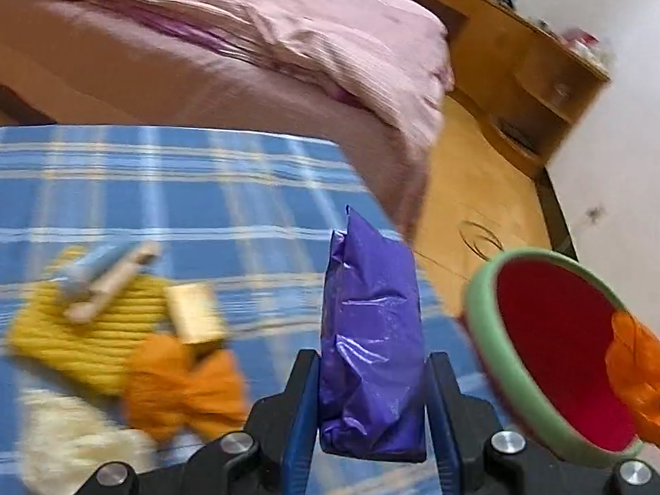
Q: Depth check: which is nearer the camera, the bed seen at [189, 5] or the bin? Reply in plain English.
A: The bin, I think.
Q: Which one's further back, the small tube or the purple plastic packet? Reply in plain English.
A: The small tube is further away.
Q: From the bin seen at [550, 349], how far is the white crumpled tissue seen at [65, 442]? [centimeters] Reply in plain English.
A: 50.9 cm or so.
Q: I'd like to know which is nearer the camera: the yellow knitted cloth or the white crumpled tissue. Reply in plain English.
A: The white crumpled tissue is in front.
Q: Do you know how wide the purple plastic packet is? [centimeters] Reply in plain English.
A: roughly 2.9 cm
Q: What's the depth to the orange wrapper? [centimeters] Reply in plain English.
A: Roughly 18.6 cm from the viewpoint.
